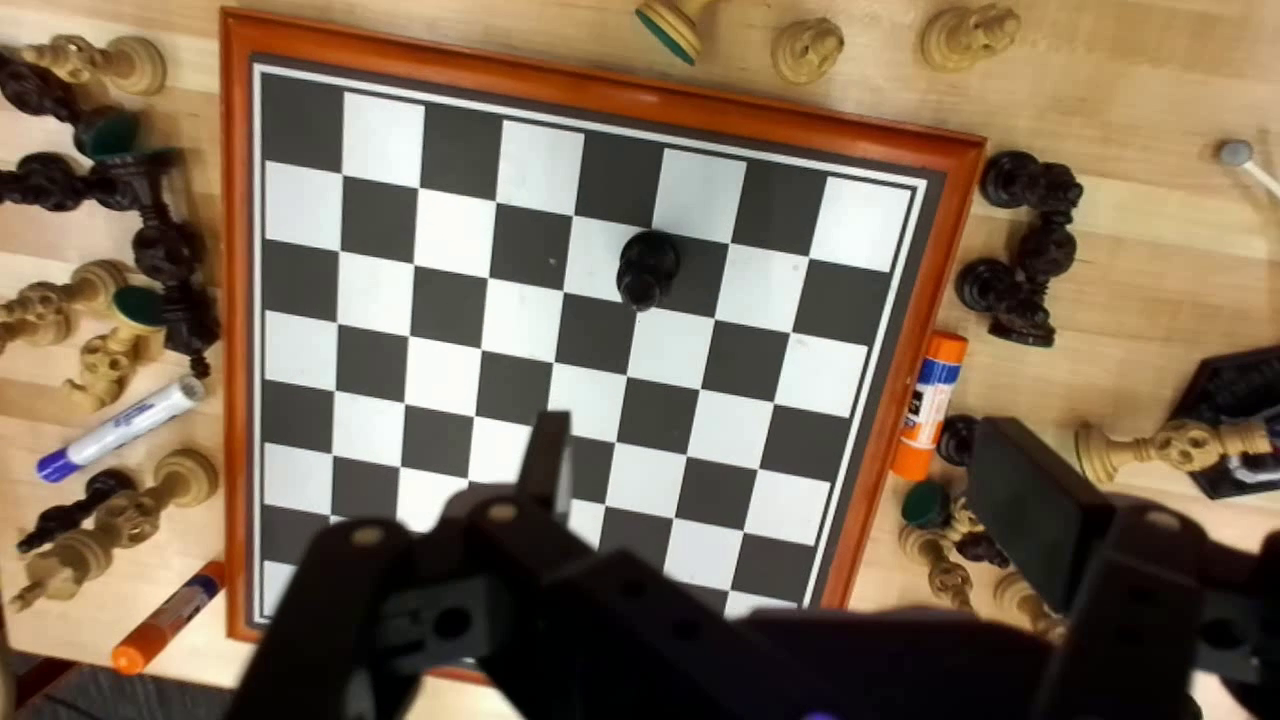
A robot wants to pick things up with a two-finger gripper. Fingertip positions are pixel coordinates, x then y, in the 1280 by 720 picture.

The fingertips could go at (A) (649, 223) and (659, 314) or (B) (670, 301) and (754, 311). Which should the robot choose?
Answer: A

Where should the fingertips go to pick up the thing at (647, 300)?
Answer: [[575, 261], [722, 273]]

